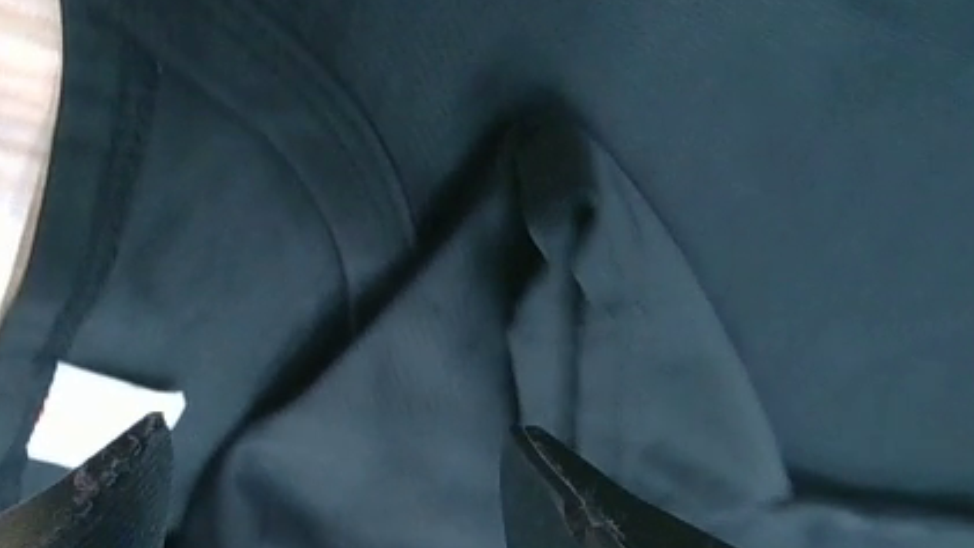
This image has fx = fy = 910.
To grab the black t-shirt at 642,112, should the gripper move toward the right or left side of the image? right
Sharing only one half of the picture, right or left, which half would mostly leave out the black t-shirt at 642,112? left
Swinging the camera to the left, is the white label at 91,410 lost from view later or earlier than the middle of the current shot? later
